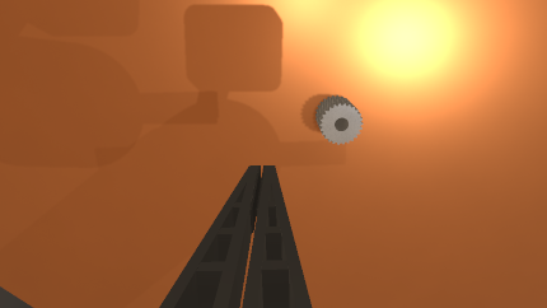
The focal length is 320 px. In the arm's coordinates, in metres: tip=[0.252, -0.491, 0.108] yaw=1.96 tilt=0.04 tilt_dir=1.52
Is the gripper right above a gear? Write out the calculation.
Gear: at (342, 125)
Where the gripper would land: (266, 119)
Gap right in the image ≈ 0.043 m
Gap up in the image ≈ 0.000 m
Image right, in the arm's axes = (cos(yaw), sin(yaw)) = (cos(1.96), sin(1.96)) = (-0.379, 0.925)
Image up, in the arm's axes = (-sin(yaw), cos(yaw)) = (-0.925, -0.379)
Move = gap right · image right + gap up · image up = 0.043 · (-0.379, 0.925) + 0.000 · (-0.925, -0.379) = (-0.016, 0.040) m
Goal = tip + move = (0.252, -0.491) + (-0.016, 0.040) = (0.236, -0.451) m
Distance to move = √((-0.016)² + 0.040²) = 0.043 m
Lined up (within 0.02 m)? 0.043 ≥ 0.02, so no
